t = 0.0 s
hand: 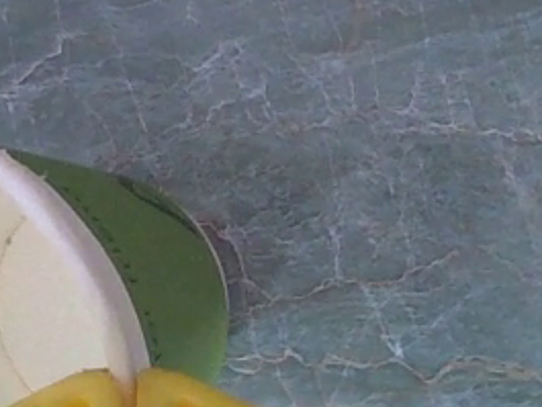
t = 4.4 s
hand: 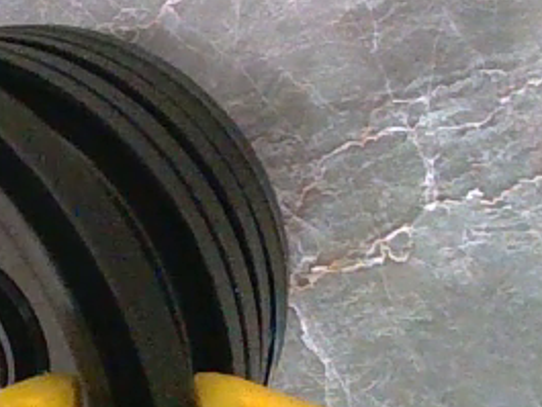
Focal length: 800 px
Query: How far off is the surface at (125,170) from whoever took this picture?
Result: 3.7 in
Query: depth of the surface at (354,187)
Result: 6.2 in
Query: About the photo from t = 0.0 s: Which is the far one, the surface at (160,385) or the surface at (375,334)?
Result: the surface at (375,334)
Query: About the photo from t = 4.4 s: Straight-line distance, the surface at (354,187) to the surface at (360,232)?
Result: 0.3 in
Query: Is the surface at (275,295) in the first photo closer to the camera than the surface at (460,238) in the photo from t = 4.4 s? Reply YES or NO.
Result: NO
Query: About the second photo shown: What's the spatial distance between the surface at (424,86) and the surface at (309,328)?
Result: 2.0 in
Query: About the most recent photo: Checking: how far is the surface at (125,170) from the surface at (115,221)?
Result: 0.5 in
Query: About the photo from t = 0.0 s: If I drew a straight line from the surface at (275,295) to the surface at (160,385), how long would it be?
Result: 4.8 in
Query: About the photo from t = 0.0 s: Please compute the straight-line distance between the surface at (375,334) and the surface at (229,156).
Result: 2.2 in
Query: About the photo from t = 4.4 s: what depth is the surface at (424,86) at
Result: 5.9 in
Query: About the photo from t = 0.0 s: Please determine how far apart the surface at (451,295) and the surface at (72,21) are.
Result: 4.7 in
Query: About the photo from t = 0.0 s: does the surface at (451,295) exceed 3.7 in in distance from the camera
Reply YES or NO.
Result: YES
